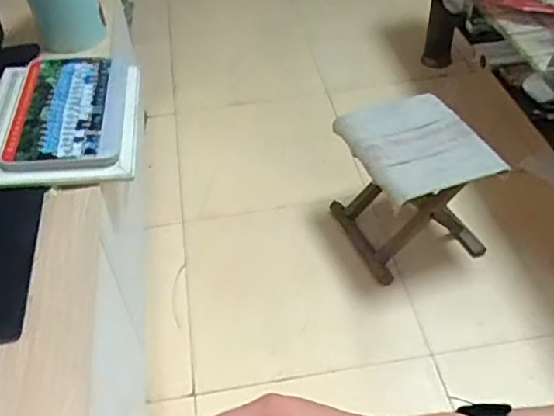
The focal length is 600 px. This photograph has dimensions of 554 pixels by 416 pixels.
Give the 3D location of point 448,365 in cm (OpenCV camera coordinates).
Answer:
(38.0, 34.9, 133.2)

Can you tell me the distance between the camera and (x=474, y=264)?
1.519 m

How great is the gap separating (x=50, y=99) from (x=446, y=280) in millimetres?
1025

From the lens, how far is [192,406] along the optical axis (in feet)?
4.243

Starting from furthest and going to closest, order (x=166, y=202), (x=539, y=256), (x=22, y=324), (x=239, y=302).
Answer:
(x=166, y=202) > (x=539, y=256) > (x=239, y=302) > (x=22, y=324)

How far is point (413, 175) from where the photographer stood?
4.170 ft

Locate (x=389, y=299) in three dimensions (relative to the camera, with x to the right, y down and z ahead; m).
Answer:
(0.271, 0.219, 1.443)

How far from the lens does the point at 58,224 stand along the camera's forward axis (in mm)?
1008

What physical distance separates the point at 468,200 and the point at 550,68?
1.321ft

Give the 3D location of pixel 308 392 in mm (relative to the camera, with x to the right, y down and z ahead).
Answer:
(71, 417, 1358)

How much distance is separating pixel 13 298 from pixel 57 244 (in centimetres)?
12.6

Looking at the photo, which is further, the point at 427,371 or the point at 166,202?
the point at 166,202

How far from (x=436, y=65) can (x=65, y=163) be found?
1634 mm

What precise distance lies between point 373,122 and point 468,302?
0.483 meters

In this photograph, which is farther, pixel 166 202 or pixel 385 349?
pixel 166 202

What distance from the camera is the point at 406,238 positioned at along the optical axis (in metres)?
1.492

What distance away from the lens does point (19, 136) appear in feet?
3.700

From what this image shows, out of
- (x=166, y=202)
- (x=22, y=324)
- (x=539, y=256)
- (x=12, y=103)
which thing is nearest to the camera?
(x=22, y=324)

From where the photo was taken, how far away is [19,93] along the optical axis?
127.6 centimetres

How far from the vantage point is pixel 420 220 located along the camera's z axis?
145.6 cm

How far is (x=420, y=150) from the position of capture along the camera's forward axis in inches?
57.87

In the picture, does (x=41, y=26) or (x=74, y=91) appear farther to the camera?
(x=41, y=26)

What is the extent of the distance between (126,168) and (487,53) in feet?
3.796
